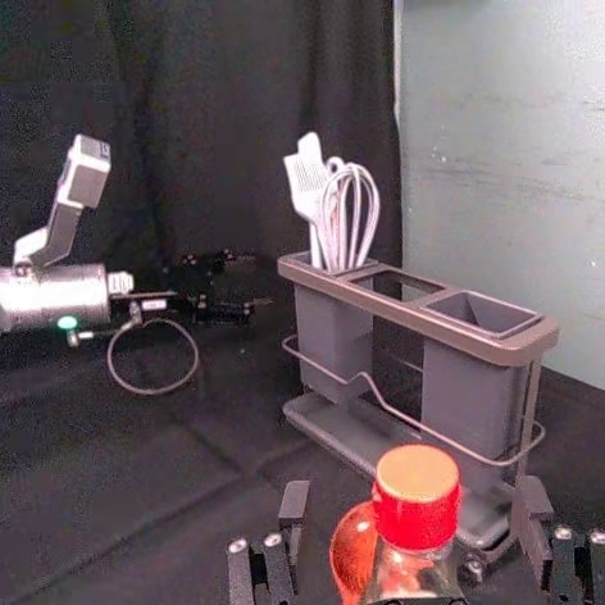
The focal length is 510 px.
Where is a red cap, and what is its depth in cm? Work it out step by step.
Position in the image: (418, 490)
Endpoints: (416, 445), (416, 549)
Apparent size = 549 − 445 = 104 px
Physical size ≈ 3.3 cm
Distance from the camera = focal length × physical size ÷ apparent size = 510 × 3.3 ÷ 104 = 16.2 cm
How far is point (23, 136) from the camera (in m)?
0.725
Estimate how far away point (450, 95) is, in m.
0.915
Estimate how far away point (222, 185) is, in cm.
91.8
